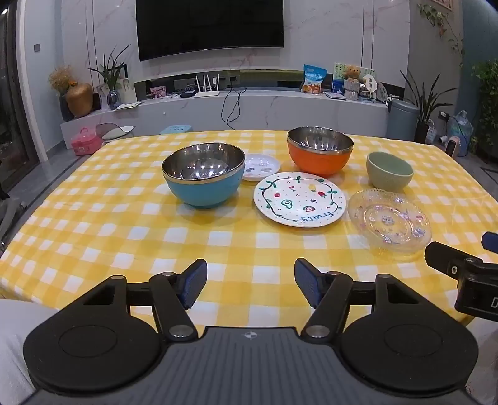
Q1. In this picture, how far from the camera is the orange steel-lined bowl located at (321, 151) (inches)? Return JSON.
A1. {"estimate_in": 13.8}

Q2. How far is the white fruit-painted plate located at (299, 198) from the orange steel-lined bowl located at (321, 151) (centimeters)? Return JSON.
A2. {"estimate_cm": 8.5}

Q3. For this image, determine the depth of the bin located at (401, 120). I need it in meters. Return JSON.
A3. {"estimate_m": 1.326}

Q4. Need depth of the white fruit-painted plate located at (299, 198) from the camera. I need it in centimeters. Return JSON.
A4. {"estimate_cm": 35.0}

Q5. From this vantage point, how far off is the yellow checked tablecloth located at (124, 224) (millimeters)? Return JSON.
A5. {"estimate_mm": 320}

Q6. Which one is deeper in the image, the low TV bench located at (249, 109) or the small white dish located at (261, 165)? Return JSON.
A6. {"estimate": "low TV bench"}

